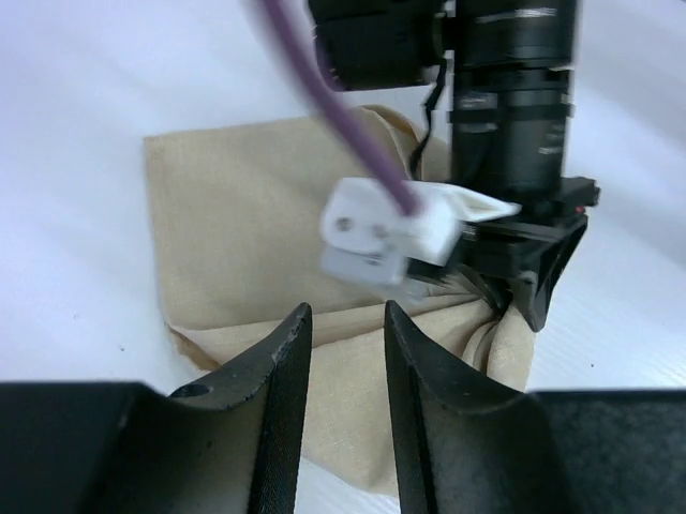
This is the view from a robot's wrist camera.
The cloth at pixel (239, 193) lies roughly 177 mm from the fingertips.
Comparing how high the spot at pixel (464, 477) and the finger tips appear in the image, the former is lower.
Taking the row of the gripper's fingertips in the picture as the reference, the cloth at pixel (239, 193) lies above it.
